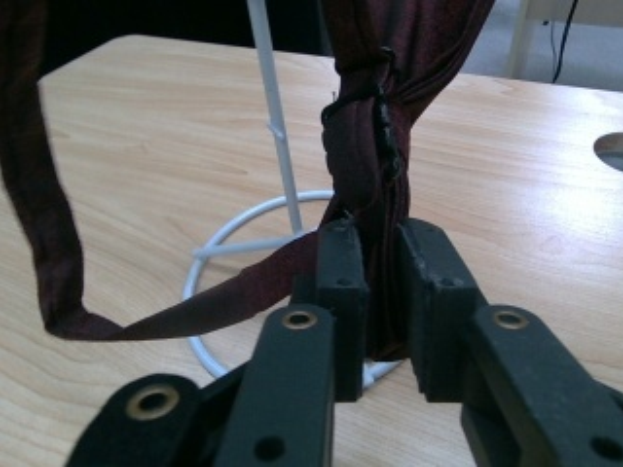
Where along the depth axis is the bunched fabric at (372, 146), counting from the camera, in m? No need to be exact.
0.10 meters
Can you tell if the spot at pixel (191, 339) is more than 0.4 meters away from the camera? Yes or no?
no
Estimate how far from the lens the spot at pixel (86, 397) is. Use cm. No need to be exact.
20 centimeters
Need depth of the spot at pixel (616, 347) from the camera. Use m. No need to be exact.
0.18 meters
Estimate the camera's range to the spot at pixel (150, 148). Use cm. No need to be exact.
34 centimeters
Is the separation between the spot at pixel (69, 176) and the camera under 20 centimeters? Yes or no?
no
